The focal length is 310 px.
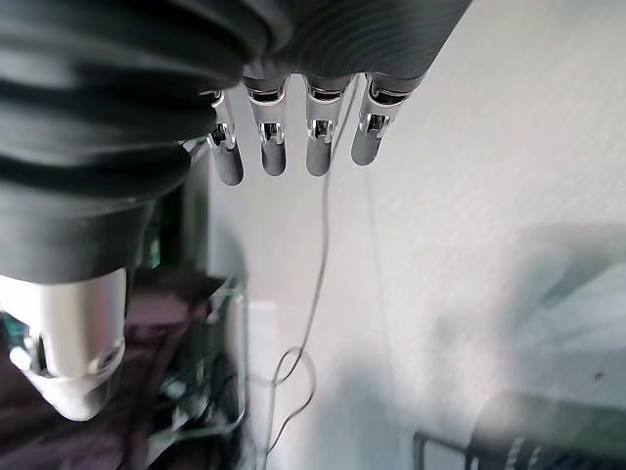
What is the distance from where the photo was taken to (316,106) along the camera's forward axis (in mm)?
148

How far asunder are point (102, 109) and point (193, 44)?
0.019 m

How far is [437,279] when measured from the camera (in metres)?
0.548

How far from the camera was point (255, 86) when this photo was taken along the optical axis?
0.385ft

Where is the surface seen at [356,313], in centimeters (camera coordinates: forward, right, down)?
(69.1, 13.2, 14.3)

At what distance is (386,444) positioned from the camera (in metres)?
0.612

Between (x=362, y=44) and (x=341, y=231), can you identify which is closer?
(x=362, y=44)

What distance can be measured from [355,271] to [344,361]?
8.29 inches

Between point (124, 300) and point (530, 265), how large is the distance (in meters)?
0.525

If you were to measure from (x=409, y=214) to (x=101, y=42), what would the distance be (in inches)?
24.08

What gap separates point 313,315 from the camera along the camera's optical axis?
2.638 ft

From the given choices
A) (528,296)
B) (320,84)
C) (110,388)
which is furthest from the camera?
(528,296)

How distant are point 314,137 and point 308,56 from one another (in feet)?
0.296

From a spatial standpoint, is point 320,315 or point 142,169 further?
point 320,315

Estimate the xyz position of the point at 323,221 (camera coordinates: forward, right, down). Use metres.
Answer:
(0.795, 0.066, -0.073)

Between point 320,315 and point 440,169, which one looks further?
point 320,315

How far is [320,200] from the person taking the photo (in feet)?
2.647

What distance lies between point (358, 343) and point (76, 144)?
700mm

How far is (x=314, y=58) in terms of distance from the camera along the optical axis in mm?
85

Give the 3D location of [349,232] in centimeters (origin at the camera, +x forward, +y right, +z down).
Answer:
(71.7, 12.1, -4.0)

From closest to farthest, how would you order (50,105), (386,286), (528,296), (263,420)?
(50,105), (528,296), (386,286), (263,420)

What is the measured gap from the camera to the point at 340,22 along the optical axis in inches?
2.82

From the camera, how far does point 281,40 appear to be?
70mm
